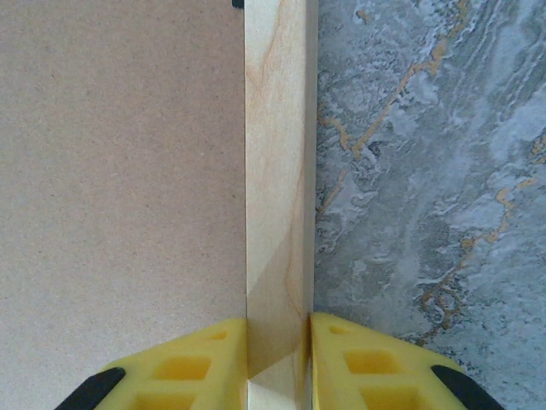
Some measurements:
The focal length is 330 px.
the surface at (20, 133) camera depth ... 4.7 inches
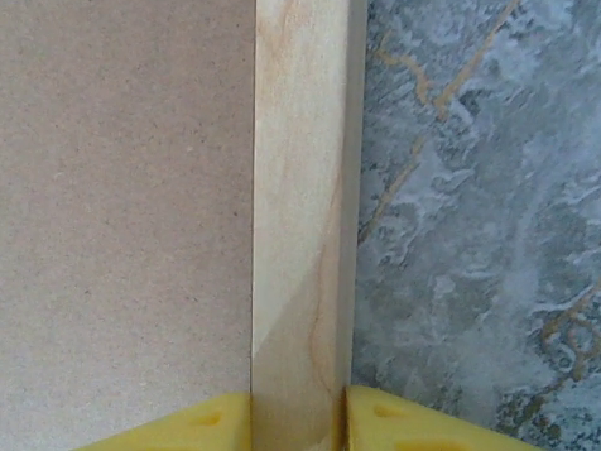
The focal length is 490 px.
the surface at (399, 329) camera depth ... 3.7 inches
